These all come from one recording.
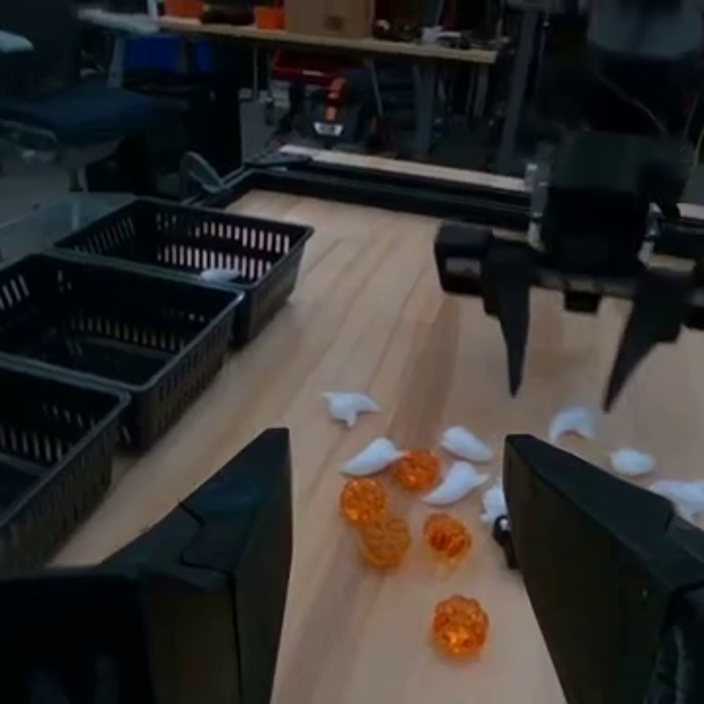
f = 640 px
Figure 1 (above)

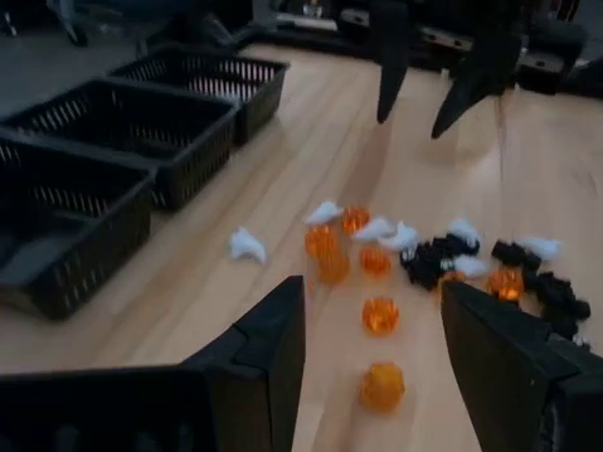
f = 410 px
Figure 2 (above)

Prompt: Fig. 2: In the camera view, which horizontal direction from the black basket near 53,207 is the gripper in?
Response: right

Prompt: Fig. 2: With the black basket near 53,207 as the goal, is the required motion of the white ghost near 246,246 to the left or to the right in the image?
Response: left

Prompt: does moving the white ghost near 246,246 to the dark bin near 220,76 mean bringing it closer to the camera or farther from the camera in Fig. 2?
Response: farther

